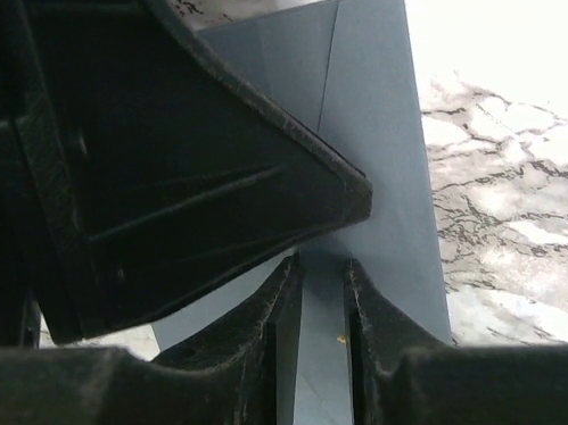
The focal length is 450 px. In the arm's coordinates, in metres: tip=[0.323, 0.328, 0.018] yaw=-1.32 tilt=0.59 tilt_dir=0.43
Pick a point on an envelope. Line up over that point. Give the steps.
Envelope: pixel (332, 60)
Where the gripper would land: (325, 263)
Offset right in the image ~ 0.005 m
Offset up in the image ~ 0.067 m
Image right, in the arm's axes = (cos(yaw), sin(yaw)) = (cos(-1.32), sin(-1.32)) = (0.248, -0.969)
Image up, in the arm's axes = (-sin(yaw), cos(yaw)) = (0.969, 0.248)
Move = offset right * image right + offset up * image up = 0.005 * (0.248, -0.969) + 0.067 * (0.969, 0.248) = (0.066, 0.012) m
New position = tip + move = (0.323, 0.328) + (0.066, 0.012) = (0.389, 0.340) m
Distance to move = sqrt(0.066**2 + 0.012**2) = 0.067 m
Lined up to begin with (within 0.02 m)? 0.067 >= 0.02, so no
